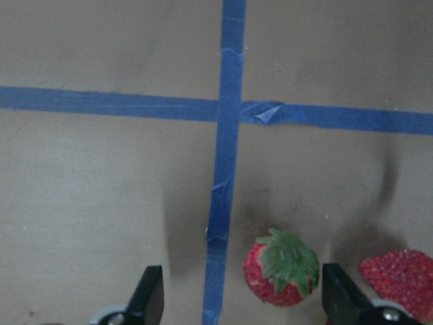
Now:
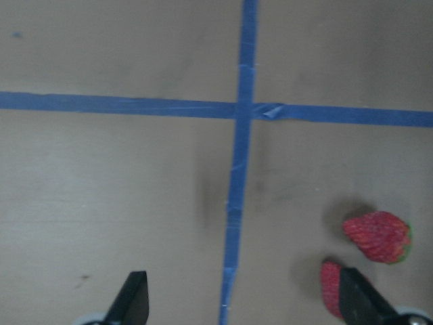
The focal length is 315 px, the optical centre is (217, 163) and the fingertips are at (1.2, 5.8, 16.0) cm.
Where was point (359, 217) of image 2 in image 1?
[382, 256]
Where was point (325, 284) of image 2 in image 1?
out of view
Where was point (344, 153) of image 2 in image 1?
[364, 171]
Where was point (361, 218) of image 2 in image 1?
[385, 259]
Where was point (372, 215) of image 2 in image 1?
[400, 256]
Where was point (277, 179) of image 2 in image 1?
[273, 202]
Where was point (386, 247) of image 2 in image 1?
[419, 305]
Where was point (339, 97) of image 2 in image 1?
[360, 95]
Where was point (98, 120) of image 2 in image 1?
[35, 120]
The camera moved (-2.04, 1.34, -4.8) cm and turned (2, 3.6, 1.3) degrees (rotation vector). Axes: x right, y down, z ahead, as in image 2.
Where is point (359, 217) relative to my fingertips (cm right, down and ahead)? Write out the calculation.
Match in image 1: (382, 256)
Lens distortion: small
With the camera's turn undone = (382, 256) rotated by (-2, -3.6, -1.3) degrees = (361, 262)
Disparity in y = 262 - 217 = 45 px
Pixels from centre = 262 - 163 = 99 px
Depth = (focal length · move down - pixels from centre · move ahead) / disparity = (315 · 1.34 - 99 · (-4.8)) / 45 = (422.1 - (-475.2)) / 45 = 897.3 / 45 = 19.9 cm
Right of the camera = (x - centre x) · depth / focal length = (359 - 217) · 19.9 / 315 = 9.0 cm
Down from the camera = (y - centre y) · depth / focal length = (217 - 163) · 19.9 / 315 = 3.4 cm
From the fingertips = (right, down, depth) - fingertips = (9.0, 3.4, 19.9) - (1.2, 5.8, 16.0) = (7.8, -2.4, 3.9) cm
Between the fingers? no
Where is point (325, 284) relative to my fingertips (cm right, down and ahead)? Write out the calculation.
Match in image 1: out of view, so can't triangulate
Depth ≈ 19.7 cm
Right of the camera = (x - centre x) · depth / focal length = (325 - 217) · 19.7 / 315 = 6.8 cm
Down from the camera = (y - centre y) · depth / focal length = (284 - 163) · 19.7 / 315 = 7.6 cm
From the fingertips = (right, down, depth) - fingertips = (6.8, 7.6, 19.7) - (1.2, 5.8, 16.0) = (5.6, 1.8, 3.7) cm
Between the fingers? no
